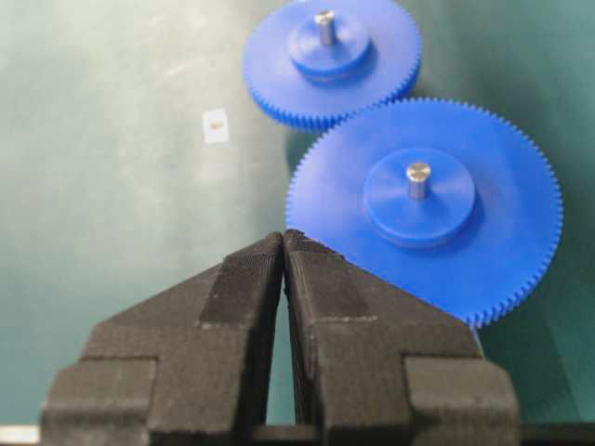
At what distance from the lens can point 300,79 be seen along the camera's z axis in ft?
1.288

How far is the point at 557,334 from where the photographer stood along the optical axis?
33.4 cm

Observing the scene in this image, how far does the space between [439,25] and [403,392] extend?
17.45 inches

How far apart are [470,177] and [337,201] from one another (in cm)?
7.4

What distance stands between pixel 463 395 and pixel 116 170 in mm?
419

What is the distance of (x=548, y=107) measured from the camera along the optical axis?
40.9cm

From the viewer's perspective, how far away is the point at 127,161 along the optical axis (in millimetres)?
458

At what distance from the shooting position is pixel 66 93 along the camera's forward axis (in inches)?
20.05

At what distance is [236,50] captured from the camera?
0.496m

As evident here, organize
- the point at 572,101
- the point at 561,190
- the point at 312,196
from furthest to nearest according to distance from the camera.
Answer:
the point at 572,101
the point at 561,190
the point at 312,196

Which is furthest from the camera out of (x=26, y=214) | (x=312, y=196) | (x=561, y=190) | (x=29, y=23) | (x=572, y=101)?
(x=29, y=23)

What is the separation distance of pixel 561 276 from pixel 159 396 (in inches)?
12.84

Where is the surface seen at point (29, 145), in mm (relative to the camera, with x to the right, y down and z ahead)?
(-213, -69, 486)

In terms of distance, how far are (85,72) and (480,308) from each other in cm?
39.0

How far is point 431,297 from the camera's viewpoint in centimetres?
30.6

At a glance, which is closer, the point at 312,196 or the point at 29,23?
the point at 312,196

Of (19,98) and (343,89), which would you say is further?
(19,98)

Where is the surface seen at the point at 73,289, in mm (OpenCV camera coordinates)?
(-149, 39, 409)

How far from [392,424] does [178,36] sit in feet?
1.640

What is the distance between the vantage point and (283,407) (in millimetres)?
337

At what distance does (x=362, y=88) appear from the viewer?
380 mm

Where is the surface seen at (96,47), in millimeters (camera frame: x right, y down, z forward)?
(-174, -162, 531)

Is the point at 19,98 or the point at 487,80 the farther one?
the point at 19,98
